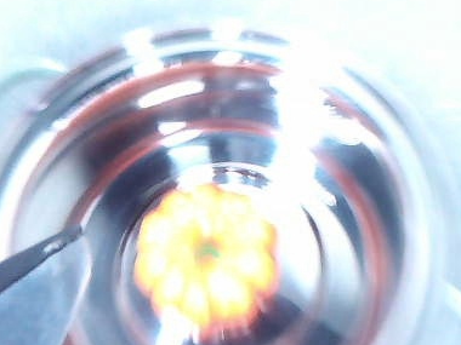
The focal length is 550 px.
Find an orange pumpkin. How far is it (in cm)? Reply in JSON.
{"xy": [204, 266], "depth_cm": 27.6}
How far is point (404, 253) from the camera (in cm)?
27.8
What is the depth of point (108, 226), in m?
0.340
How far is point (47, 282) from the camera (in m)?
0.105
